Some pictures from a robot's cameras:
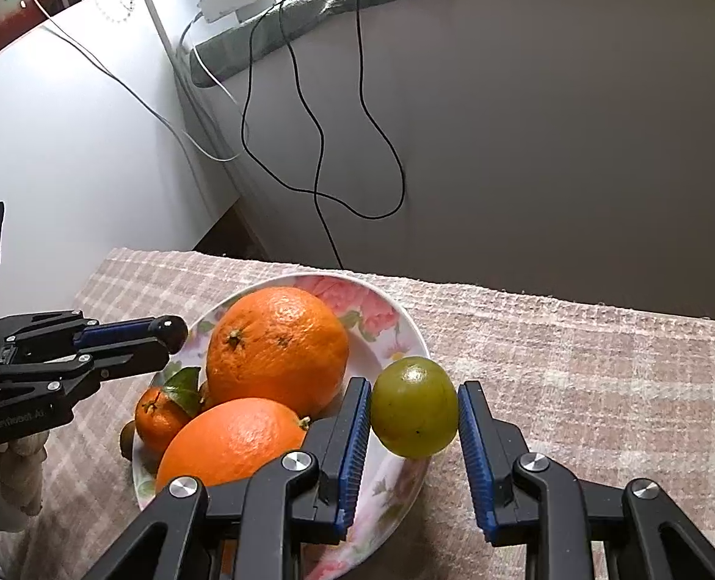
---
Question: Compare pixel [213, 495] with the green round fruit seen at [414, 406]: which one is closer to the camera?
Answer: pixel [213, 495]

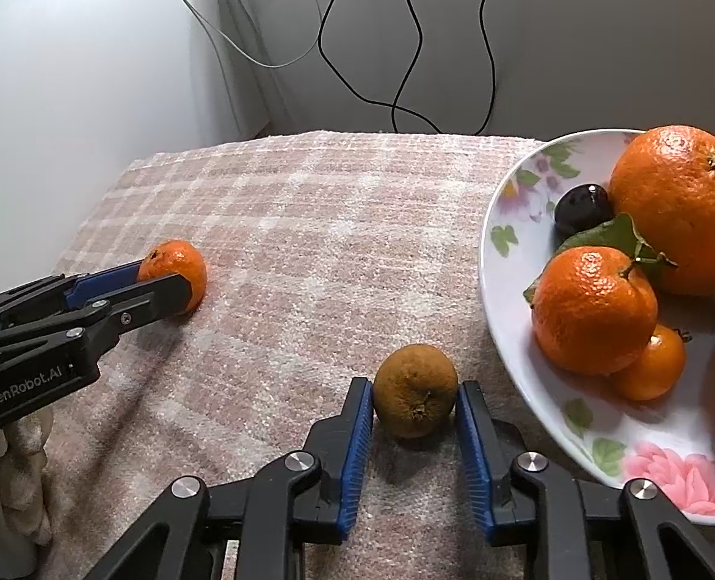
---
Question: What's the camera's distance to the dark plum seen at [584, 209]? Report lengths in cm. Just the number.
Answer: 12.0

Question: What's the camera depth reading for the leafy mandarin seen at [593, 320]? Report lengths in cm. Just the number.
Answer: 7.9

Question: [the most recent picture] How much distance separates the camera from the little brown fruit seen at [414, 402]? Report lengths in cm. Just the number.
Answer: 10.8

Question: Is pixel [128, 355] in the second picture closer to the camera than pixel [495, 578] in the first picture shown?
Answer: nope

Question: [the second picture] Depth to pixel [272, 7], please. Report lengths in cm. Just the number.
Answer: 42.5

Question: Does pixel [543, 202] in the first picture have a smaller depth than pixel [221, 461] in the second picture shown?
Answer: nope

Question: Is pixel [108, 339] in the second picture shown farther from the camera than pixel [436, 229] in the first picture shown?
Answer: nope

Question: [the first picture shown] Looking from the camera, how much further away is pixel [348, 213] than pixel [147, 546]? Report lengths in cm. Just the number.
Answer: 58.8

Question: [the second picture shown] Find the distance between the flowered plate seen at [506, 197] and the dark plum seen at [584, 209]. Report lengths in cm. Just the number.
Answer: 3.1

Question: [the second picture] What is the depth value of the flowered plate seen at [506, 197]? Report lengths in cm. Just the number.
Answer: 13.2

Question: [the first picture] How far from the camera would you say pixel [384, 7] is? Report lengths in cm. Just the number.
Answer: 34.5

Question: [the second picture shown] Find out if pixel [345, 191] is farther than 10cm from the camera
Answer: yep

